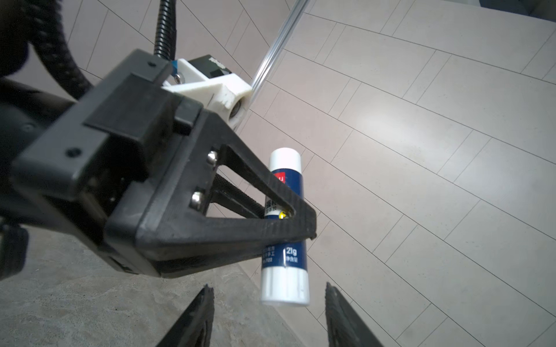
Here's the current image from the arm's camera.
**Question:** How far ahead along the tool axis is the blue-and-white glue stick from the TCP, in cm? Answer in a sentence.
**Answer:** The blue-and-white glue stick lies ahead of the gripper tips, along the gripper axis, by 0.5 centimeters.

**Question:** What translation, sideways and vertical only, points the jaws at the blue-and-white glue stick, in cm? Answer in a sentence.
**Answer:** To aim the arm at the blue-and-white glue stick, jog it 0.9 centimeters to the right and 0.8 centimeters up.

